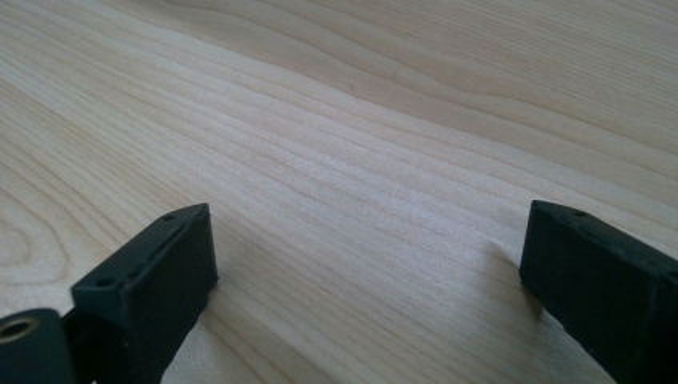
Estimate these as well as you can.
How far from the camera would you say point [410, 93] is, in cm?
The camera is 13.1 centimeters from point [410, 93].
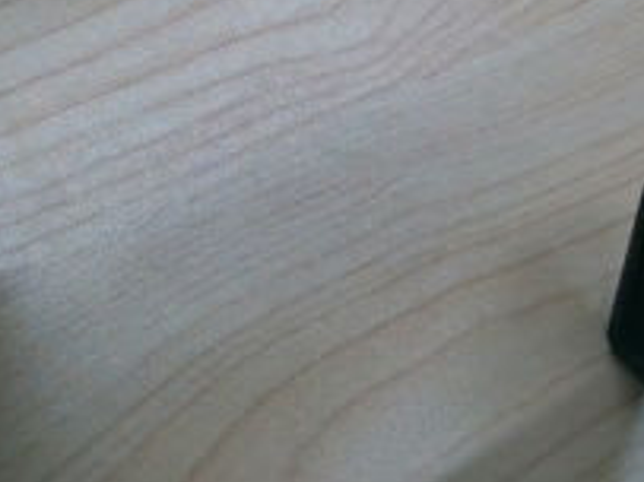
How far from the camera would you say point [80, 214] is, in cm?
The camera is 10.1 centimeters from point [80, 214].
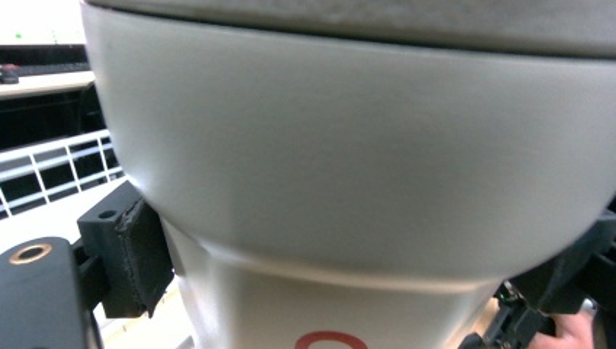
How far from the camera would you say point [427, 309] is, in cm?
The camera is 6.2 centimeters from point [427, 309].
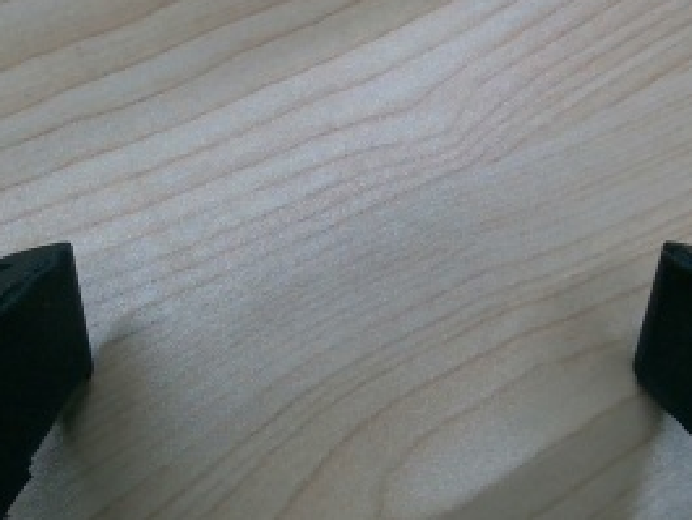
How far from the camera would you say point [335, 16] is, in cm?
The camera is 12.9 centimeters from point [335, 16].
